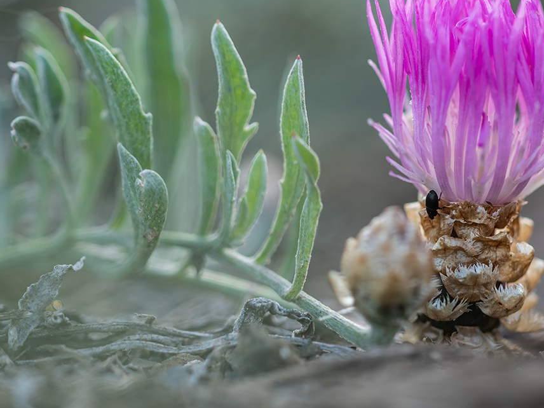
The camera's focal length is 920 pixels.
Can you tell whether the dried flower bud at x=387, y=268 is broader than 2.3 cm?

Nope.

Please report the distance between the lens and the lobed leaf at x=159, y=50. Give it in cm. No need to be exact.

Looks like 13 cm.

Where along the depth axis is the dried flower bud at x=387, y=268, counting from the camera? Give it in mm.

I'd say 88 mm.

